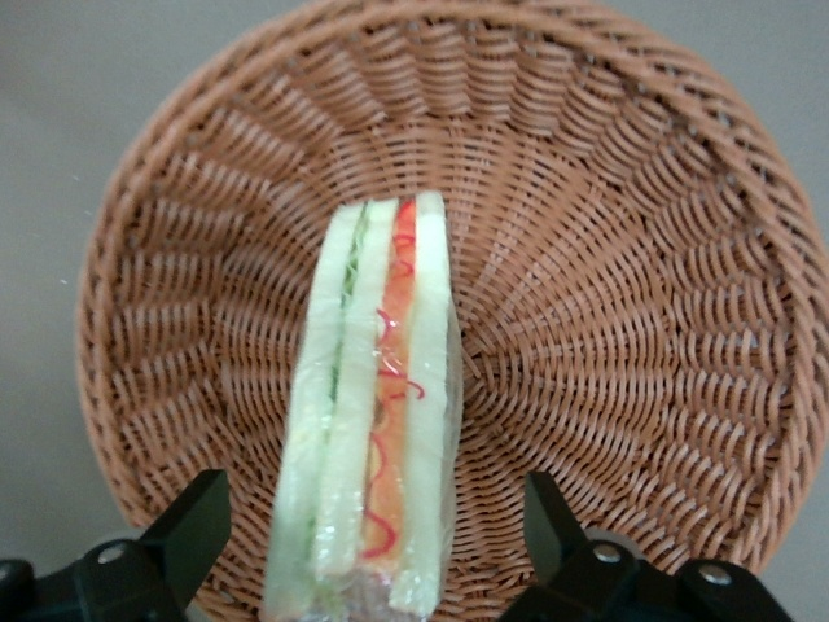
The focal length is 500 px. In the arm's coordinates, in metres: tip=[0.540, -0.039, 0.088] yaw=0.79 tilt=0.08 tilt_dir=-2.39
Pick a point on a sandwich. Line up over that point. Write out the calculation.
Sandwich: pixel (374, 428)
Where the gripper would land: (380, 478)
Offset right in the image ≈ 0.000 m
Offset up in the image ≈ 0.021 m
Image right, in the arm's axes = (cos(yaw), sin(yaw)) = (cos(0.79), sin(0.79)) = (0.704, 0.710)
Image up, in the arm's axes = (-sin(yaw), cos(yaw)) = (-0.710, 0.704)
Move = offset right × image right + offset up × image up = 0.000 × (0.704, 0.710) + 0.021 × (-0.710, 0.704) = (-0.015, 0.015) m
Goal = tip + move = (0.540, -0.039) + (-0.015, 0.015) = (0.525, -0.024) m
Distance to move = √((-0.015)² + 0.015²) = 0.021 m
Lined up already (within 0.02 m)? 0.021 ≥ 0.02, so no
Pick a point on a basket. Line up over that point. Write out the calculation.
Basket: pixel (622, 298)
Where the gripper would land: (380, 478)
Offset right in the image ≈ 0.098 m
Offset up in the image ≈ 0.049 m
Image right, in the arm's axes = (cos(yaw), sin(yaw)) = (cos(0.79), sin(0.79)) = (0.704, 0.710)
Image up, in the arm's axes = (-sin(yaw), cos(yaw)) = (-0.710, 0.704)
Move = offset right × image right + offset up × image up = 0.098 × (0.704, 0.710) + 0.049 × (-0.710, 0.704) = (0.034, 0.104) m
Goal = tip + move = (0.540, -0.039) + (0.034, 0.104) = (0.574, 0.065) m
Distance to move = √(0.034² + 0.104²) = 0.109 m
Lined up already (within 0.02 m)? 0.109 ≥ 0.02, so no
